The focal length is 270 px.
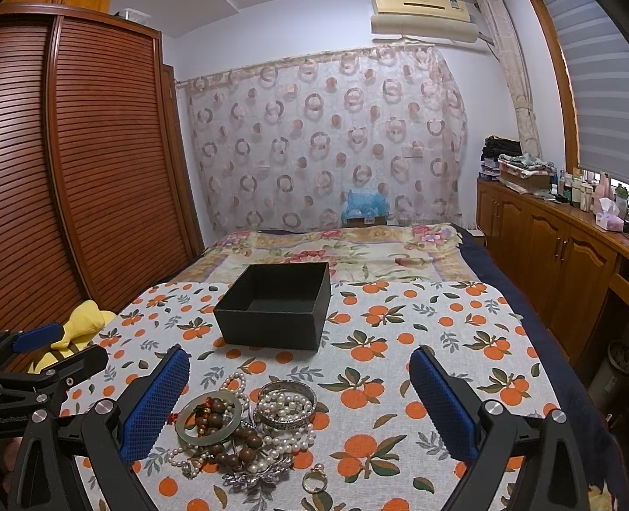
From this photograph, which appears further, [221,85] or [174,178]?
[221,85]

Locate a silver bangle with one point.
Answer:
(286,402)

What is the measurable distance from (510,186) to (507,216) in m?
0.213

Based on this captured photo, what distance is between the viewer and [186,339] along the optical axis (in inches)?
13.56

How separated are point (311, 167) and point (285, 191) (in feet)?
0.975

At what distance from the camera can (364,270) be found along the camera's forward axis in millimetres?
1114

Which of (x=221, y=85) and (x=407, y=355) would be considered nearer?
(x=407, y=355)

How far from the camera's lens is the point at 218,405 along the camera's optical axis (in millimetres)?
211

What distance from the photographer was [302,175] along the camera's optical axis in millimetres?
2160

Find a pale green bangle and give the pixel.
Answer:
[208, 417]

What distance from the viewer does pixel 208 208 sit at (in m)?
2.363

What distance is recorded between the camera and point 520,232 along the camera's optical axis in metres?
1.348

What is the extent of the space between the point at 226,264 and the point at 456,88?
7.088 feet

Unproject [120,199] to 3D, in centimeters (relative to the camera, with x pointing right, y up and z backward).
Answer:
(-81.5, 25.8, -91.1)

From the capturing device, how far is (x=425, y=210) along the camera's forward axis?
2.070m

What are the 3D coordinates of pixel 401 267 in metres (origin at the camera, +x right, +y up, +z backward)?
(0.367, -0.048, -1.087)

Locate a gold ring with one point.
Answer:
(314, 478)

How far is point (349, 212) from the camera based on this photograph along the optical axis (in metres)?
2.158

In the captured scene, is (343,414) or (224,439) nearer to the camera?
(224,439)

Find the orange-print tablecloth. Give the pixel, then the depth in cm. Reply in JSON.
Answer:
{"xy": [388, 417], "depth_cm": 20.9}

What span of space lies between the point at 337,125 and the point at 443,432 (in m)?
2.203
